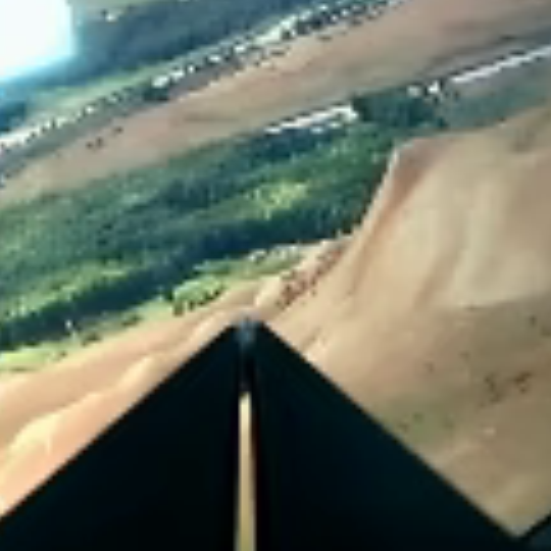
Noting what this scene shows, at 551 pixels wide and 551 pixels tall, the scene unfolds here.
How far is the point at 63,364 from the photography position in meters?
0.57

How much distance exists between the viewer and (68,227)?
59.6 cm

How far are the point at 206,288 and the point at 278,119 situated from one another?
0.11m

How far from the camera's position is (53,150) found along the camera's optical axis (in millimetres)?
602

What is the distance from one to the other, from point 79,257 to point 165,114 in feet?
0.31

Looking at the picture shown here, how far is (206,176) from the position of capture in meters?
0.64

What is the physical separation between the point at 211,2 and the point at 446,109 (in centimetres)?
15.5

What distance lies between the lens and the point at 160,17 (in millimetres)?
648

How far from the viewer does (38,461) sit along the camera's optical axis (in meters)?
0.56

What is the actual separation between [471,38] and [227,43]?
167 mm

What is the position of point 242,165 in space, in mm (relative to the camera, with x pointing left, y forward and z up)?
(18, 648, 58)

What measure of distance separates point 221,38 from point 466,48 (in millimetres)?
164

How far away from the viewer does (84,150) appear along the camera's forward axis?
610mm

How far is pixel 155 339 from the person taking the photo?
1.958ft

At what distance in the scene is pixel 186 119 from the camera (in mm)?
640

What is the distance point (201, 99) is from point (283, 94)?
1.97 inches

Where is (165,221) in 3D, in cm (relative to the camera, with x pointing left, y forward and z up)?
(5.6, 62.0, 2.7)

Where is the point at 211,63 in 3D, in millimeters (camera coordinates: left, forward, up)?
(34, 655, 114)
